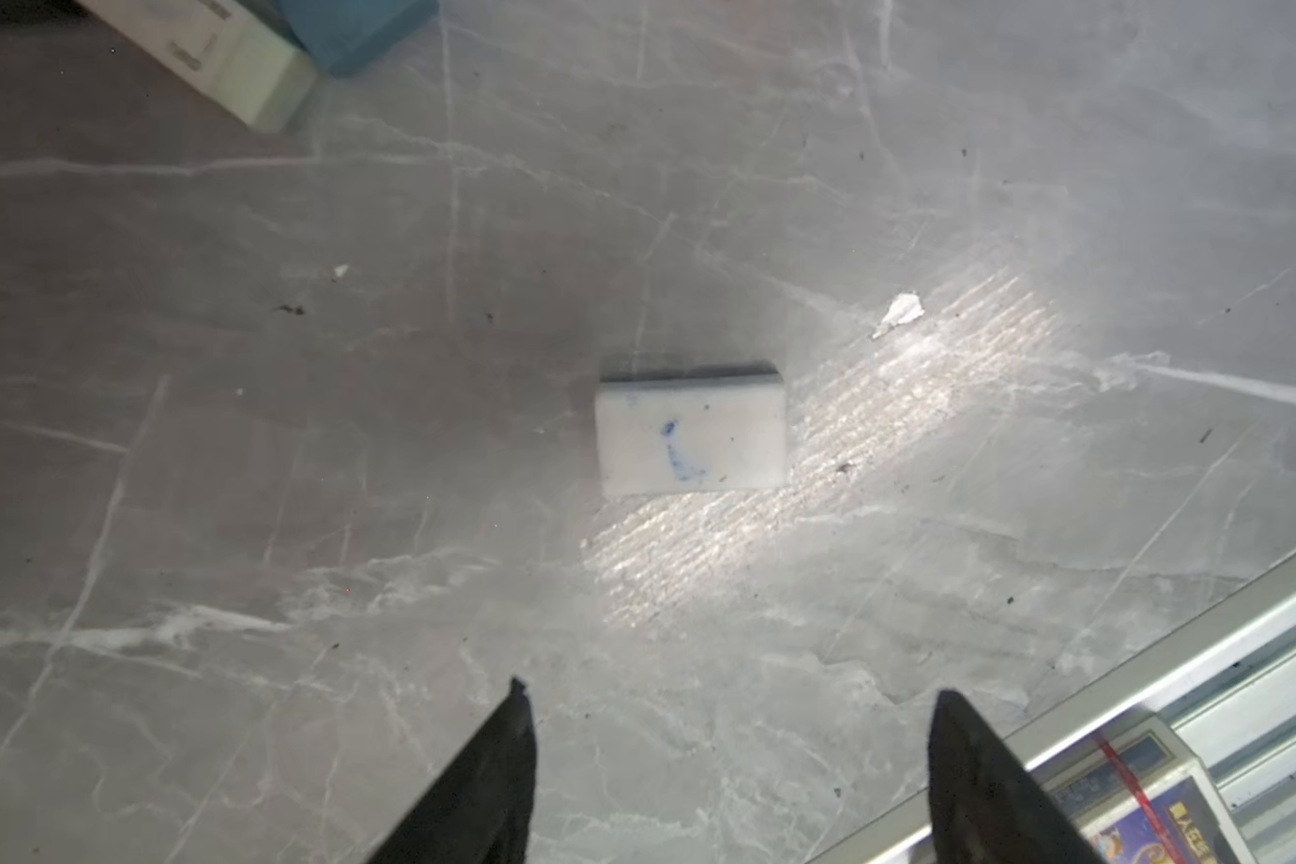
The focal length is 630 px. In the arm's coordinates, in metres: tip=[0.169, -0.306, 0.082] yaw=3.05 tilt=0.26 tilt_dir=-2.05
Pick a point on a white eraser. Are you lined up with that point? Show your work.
White eraser: at (685, 437)
Going straight down, the gripper lands at: (712, 519)
Offset right in the image ≈ -0.006 m
Offset up in the image ≈ 0.025 m
Image right, in the arm's axes = (cos(yaw), sin(yaw)) = (cos(3.05), sin(3.05)) = (-0.996, 0.091)
Image up, in the arm's axes = (-sin(yaw), cos(yaw)) = (-0.091, -0.996)
Move = offset right · image right + offset up · image up = -0.006 · (-0.996, 0.091) + 0.025 · (-0.091, -0.996) = (0.004, -0.025) m
New position = tip + move = (0.169, -0.306) + (0.004, -0.025) = (0.173, -0.331) m
Distance to move = √(0.004² + (-0.025)²) = 0.025 m
Lined up (within 0.02 m)? 0.025 ≥ 0.02, so no
